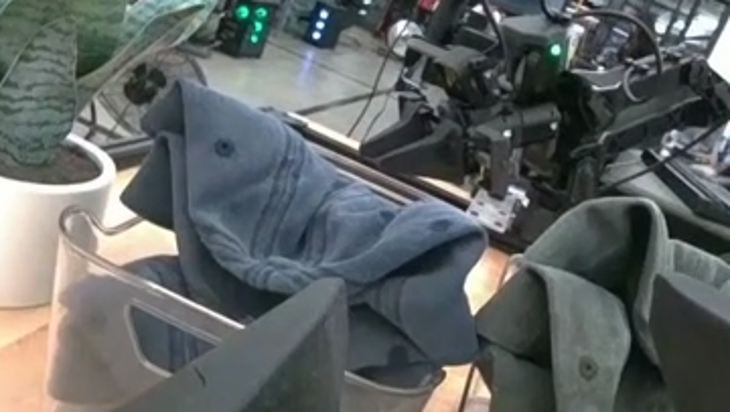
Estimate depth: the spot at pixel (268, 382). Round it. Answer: 7 cm
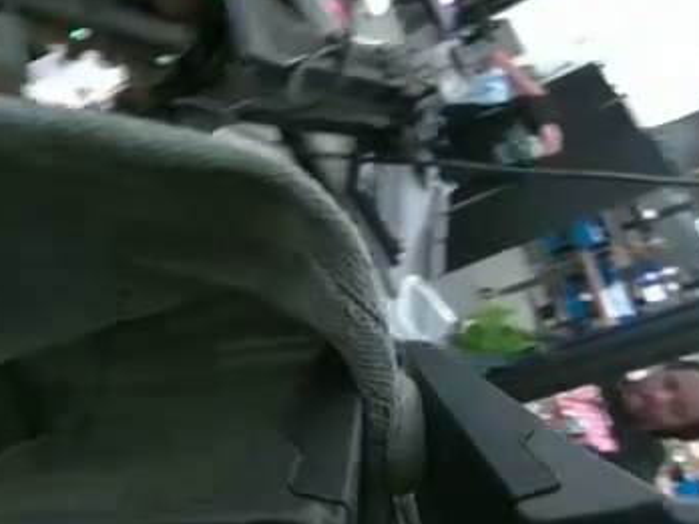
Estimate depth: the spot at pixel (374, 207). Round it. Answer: 98 cm
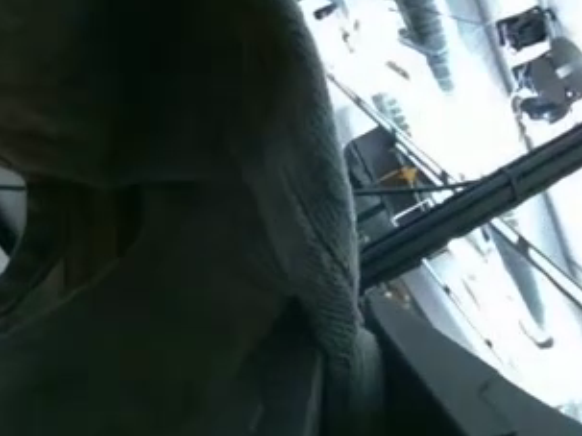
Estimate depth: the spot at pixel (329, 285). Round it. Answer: 9 cm
